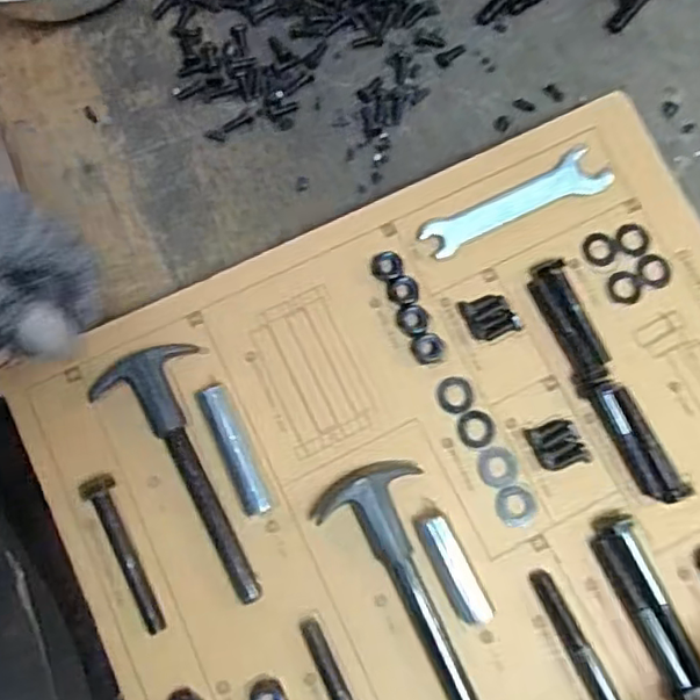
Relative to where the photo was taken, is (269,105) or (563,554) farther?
(269,105)

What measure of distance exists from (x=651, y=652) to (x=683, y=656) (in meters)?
0.014

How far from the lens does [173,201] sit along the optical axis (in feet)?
1.366

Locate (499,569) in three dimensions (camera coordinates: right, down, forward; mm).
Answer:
(72, 105, 361)

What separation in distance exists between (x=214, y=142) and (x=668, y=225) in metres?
0.272

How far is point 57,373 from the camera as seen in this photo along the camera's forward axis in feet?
1.175

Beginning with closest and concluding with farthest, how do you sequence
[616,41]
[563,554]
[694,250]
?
[563,554] < [694,250] < [616,41]

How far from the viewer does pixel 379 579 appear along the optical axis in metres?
0.356

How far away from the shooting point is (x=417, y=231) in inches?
15.18

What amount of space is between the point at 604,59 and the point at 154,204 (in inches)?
11.95

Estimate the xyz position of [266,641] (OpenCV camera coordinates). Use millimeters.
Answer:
(-41, 135, 347)

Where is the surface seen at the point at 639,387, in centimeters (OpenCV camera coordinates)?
(15.2, 1.7, 38.2)

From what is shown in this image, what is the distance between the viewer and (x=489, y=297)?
0.383 metres

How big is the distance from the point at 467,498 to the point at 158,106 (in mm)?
295

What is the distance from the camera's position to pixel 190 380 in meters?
0.363

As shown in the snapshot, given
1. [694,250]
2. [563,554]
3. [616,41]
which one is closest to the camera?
[563,554]

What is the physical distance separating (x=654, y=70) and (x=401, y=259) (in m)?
0.228

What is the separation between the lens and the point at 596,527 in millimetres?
367

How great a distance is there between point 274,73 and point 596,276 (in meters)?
0.231

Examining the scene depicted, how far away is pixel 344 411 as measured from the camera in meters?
0.371

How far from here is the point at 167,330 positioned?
36.5cm

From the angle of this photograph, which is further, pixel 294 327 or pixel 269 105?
pixel 269 105
